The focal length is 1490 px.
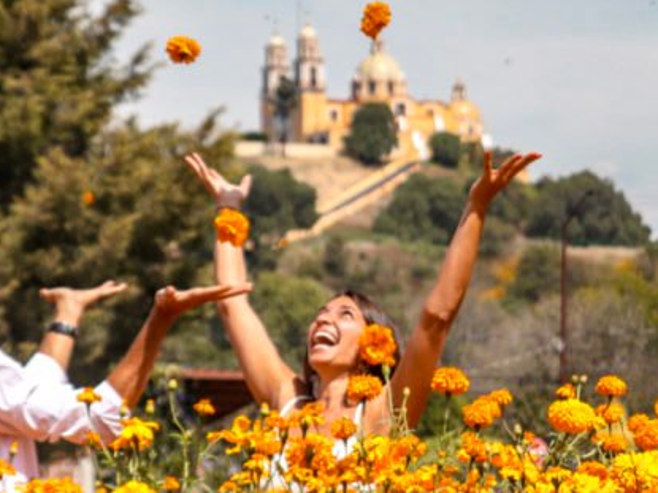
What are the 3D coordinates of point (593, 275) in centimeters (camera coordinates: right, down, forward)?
(1345, 145, 7501)

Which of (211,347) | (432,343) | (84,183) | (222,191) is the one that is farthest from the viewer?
(211,347)

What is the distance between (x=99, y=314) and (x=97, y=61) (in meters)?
4.45

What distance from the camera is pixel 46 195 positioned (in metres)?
20.0

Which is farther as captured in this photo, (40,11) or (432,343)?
(40,11)

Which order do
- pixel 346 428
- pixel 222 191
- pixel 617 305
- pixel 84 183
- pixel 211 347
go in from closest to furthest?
pixel 346 428, pixel 222 191, pixel 84 183, pixel 617 305, pixel 211 347

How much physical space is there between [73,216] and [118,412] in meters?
17.0

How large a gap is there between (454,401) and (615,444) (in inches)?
552

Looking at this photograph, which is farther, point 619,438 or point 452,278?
point 452,278

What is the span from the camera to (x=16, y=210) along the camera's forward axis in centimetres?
1996

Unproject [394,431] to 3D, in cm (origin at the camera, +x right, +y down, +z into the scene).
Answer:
(13, 37, 300)

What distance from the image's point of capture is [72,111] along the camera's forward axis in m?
21.5

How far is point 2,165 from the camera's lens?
2132 centimetres

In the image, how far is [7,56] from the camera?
2176 cm

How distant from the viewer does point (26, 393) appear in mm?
3525

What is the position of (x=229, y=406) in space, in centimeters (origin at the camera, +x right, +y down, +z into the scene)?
(-126, 202, 1887)

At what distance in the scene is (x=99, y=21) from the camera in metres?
22.8

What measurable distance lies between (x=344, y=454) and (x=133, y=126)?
65.6ft

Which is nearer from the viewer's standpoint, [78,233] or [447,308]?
[447,308]

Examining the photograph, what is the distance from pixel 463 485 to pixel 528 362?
31.8 metres

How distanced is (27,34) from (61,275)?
148 inches

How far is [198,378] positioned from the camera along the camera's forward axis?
19.6 meters

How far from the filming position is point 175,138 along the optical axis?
2209 centimetres
